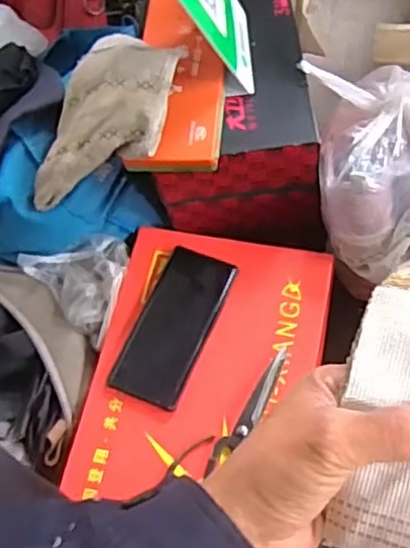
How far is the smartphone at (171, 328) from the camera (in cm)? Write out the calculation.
Edges: (205, 256), (137, 400)
Actual size across the view ≈ 16.5 cm
Apparent size = √((205 − 137)² + (400 − 256)²) = 159 px
Focal length ≈ 660 px
Depth = focal length × actual size / apparent size = 660 × 16.5 / 159 = 68.5 cm
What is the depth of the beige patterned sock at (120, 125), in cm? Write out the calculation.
Edges: (110, 35), (52, 208)
Actual size across the view ≈ 17.5 cm
Apparent size = √((110 − 52)² + (208 − 35)²) = 182 px
Depth = focal length × actual size / apparent size = 660 × 17.5 / 182 = 63.5 cm
